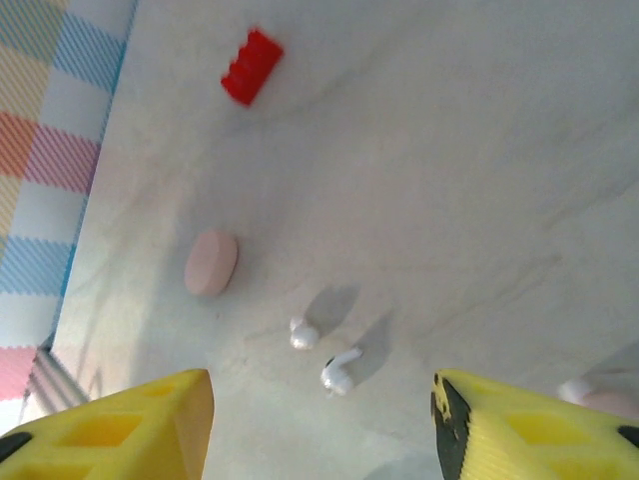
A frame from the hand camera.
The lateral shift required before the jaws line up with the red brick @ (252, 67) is 6.0 centimeters left.
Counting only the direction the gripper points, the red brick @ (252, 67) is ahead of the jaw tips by 31.8 centimeters.
